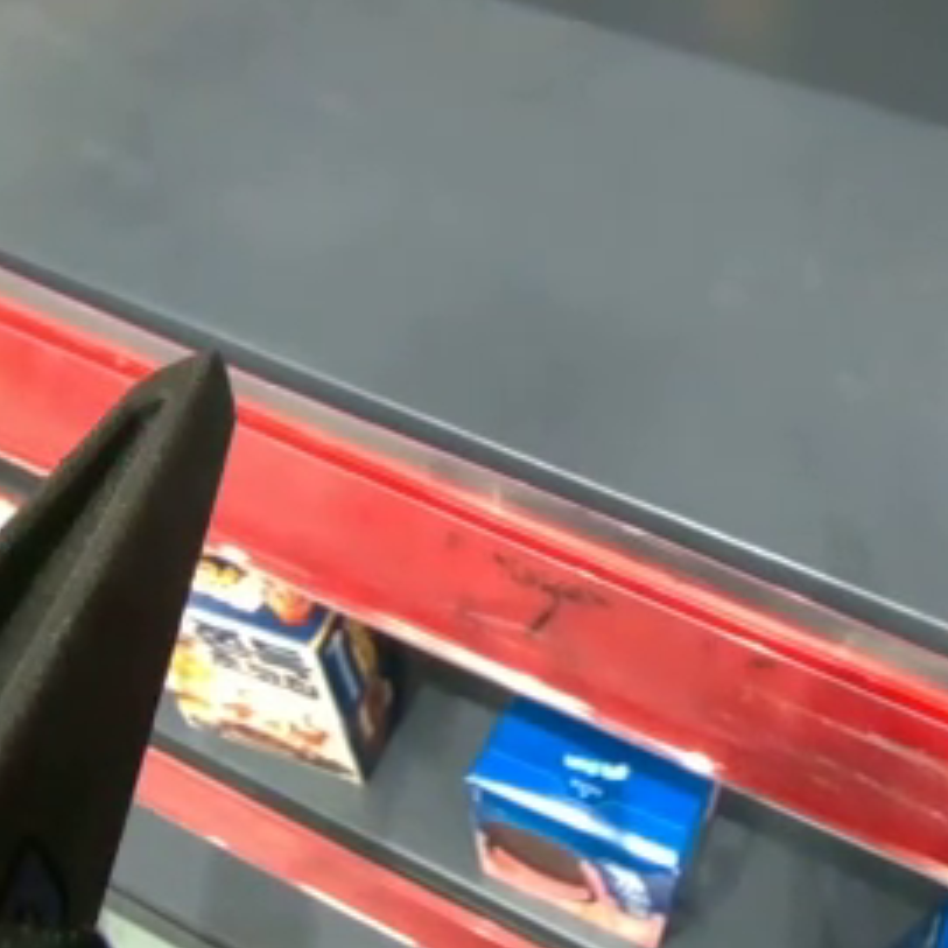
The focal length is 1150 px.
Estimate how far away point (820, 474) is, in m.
0.27
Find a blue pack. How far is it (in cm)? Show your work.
Pixel: (589, 813)
Opposite edges: (474, 773), (689, 868)
Span in the image = sqrt((689 - 474)**2 + (868 - 773)**2) = 235 px
Real span ~ 9.3 cm
Depth = focal length * real span / span in the image = 1150 * 9.3 / 235 = 45.5 cm
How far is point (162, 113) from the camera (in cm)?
32.0
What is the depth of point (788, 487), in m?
0.26
